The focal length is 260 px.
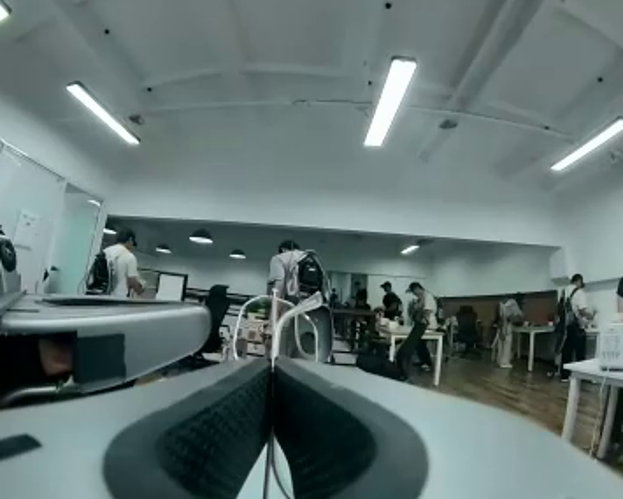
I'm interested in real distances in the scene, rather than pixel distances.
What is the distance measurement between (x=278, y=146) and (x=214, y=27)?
2026 millimetres

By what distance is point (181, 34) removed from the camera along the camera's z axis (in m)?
2.056

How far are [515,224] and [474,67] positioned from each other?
2728 mm

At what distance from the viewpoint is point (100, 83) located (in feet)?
7.950

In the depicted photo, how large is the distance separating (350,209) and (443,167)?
1687 millimetres

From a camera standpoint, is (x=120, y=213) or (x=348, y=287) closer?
(x=120, y=213)

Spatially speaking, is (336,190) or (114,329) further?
(336,190)

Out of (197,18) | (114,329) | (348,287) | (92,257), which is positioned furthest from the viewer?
(348,287)

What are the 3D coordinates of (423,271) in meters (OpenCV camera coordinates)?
(2.424, 0.485, 5.603)

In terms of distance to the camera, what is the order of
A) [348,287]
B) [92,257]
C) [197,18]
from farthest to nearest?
[348,287], [92,257], [197,18]

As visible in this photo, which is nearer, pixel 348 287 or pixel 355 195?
pixel 355 195

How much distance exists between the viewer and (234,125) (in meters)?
3.697

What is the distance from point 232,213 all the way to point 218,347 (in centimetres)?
191.3

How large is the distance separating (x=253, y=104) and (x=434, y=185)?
115.81 inches

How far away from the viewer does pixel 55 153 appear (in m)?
2.506

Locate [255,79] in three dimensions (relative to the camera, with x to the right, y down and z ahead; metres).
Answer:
(-0.641, -2.063, 2.800)

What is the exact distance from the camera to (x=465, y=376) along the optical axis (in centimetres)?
362.6

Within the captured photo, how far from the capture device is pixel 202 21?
1954mm

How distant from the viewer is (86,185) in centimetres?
315.6

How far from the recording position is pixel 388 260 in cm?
566.6

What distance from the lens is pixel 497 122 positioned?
2328 mm

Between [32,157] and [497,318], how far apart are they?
760.4cm

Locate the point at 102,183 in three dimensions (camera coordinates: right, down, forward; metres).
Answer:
(-3.473, -1.077, 3.527)
